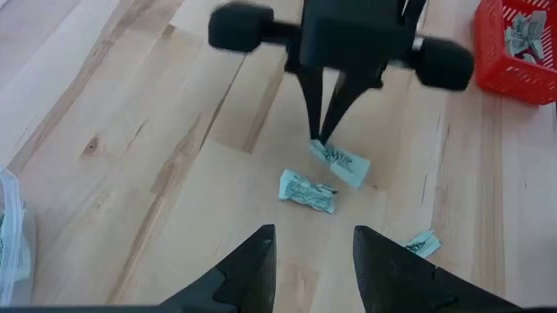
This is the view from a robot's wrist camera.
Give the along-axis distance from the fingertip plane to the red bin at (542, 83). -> 26.7 cm
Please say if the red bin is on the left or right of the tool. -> Right
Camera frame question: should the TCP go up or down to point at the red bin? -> Up
